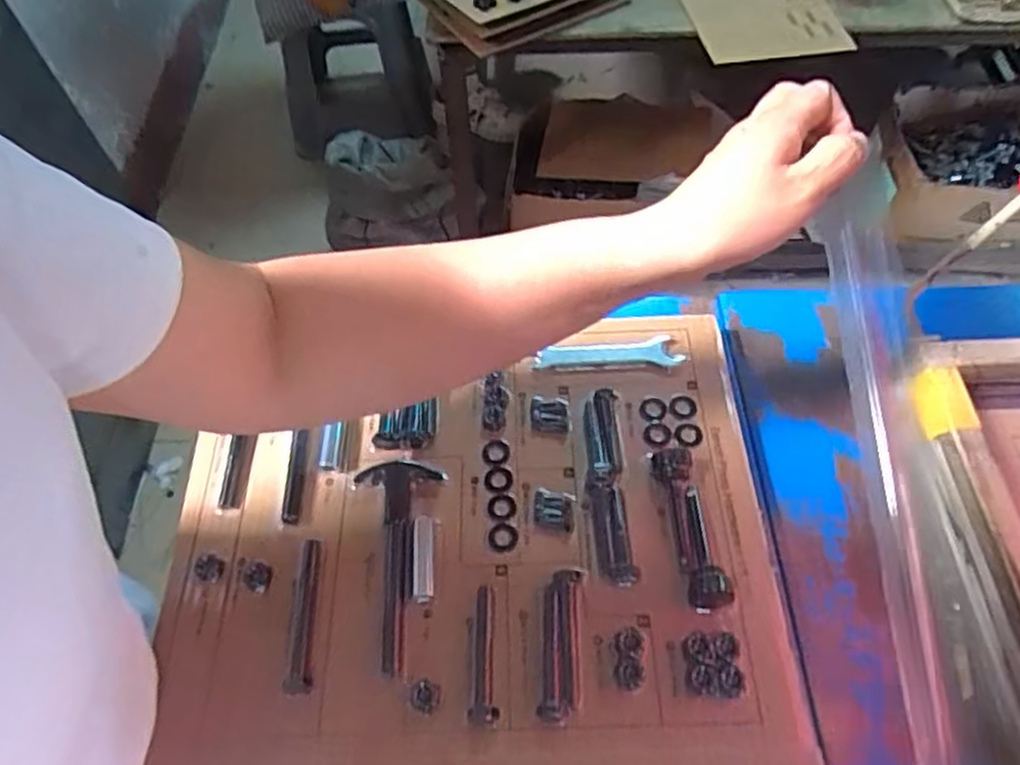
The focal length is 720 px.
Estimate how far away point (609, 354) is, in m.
0.53
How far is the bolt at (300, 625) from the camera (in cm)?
44.5
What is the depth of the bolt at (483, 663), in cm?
42.5
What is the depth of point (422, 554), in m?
0.45
